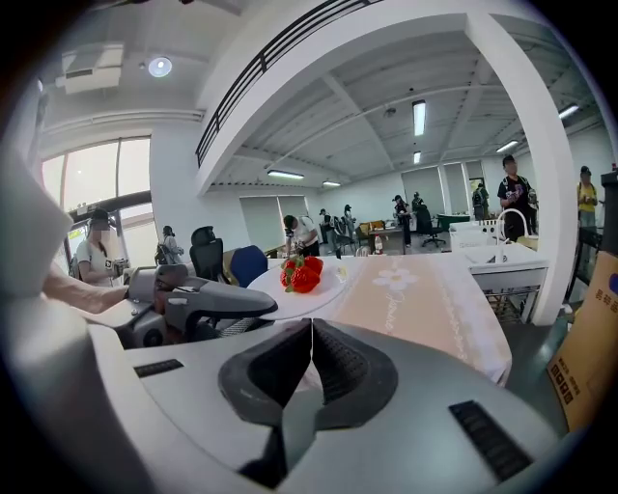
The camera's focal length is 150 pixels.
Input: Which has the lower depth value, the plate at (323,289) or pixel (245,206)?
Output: The plate at (323,289)
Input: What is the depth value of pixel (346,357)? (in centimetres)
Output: 6.6 cm
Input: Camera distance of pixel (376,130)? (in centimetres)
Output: 242.4 cm
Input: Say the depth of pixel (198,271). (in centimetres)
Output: 116.8 cm
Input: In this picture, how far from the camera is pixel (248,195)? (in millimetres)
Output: 4167 mm
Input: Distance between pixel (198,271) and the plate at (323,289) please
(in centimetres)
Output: 149.5 cm
